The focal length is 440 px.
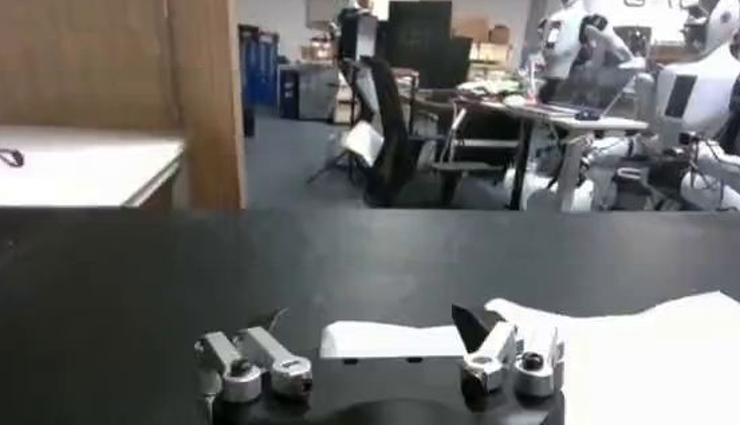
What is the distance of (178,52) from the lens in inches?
46.84

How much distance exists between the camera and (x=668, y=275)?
45.9cm

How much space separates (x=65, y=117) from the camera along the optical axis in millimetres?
1219

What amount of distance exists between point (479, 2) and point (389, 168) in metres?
5.372

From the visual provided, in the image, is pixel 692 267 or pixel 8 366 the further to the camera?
pixel 692 267

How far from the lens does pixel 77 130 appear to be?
3.537ft

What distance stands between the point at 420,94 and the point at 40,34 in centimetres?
181.6

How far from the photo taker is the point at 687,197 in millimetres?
1934

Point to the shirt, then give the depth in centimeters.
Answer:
[389, 339], 31.8 centimeters

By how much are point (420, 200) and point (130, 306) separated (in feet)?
4.497

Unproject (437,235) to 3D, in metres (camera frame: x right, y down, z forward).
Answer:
(0.080, 0.027, 0.532)

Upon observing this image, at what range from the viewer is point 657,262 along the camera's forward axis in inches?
19.18

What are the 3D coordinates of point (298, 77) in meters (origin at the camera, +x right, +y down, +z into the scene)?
(-1.002, -1.880, 6.096)

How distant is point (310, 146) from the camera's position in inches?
182.52

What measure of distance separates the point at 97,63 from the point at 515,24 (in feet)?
20.487

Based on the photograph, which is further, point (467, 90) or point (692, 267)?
point (467, 90)

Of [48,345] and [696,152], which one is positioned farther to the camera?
[696,152]

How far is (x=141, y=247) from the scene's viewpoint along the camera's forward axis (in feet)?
1.524
